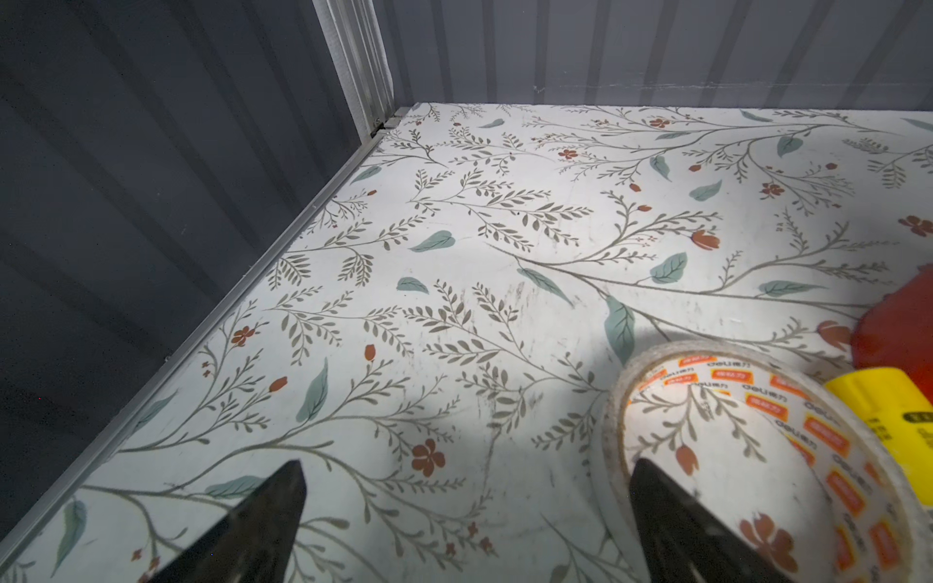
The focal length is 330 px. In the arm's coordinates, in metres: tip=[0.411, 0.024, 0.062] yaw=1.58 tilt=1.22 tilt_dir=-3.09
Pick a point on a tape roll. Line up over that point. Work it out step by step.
Tape roll: pixel (736, 423)
Going straight down, the gripper lands at: (479, 518)
Gap right in the image ≈ 0.109 m
Gap up in the image ≈ 0.027 m
Image right, in the arm's axes = (cos(yaw), sin(yaw)) = (cos(1.58), sin(1.58)) = (-0.009, 1.000)
Image up, in the arm's axes = (-sin(yaw), cos(yaw)) = (-1.000, -0.009)
Move = gap right · image right + gap up · image up = 0.109 · (-0.009, 1.000) + 0.027 · (-1.000, -0.009) = (-0.028, 0.109) m
Goal = tip + move = (0.411, 0.024) + (-0.028, 0.109) = (0.383, 0.133) m
Distance to move = √((-0.028)² + 0.109²) = 0.113 m
Already lined up (within 0.02 m)? 0.113 ≥ 0.02, so no
